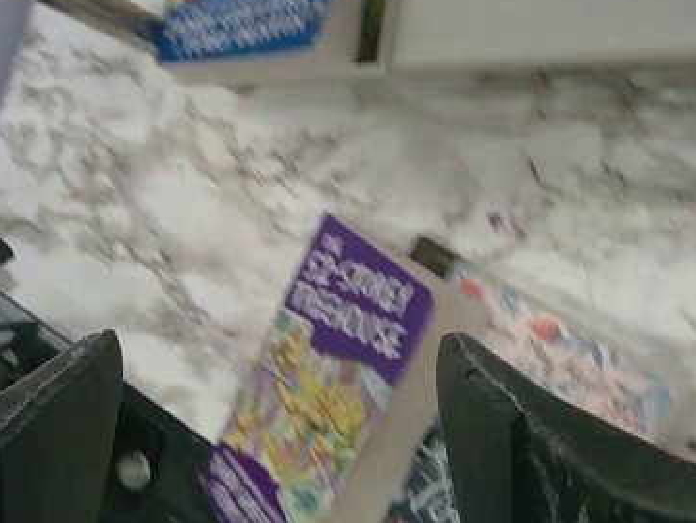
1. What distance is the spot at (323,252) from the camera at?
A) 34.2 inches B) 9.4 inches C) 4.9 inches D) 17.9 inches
D
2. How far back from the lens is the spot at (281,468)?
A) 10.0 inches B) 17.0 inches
B
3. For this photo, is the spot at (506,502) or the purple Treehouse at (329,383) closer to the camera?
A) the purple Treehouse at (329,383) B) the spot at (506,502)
B
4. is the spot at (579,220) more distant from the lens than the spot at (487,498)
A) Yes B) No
A
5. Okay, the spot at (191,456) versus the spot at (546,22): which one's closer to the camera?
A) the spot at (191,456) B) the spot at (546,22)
B
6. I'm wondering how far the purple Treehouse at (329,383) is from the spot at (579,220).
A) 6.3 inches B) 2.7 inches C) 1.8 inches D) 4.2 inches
A
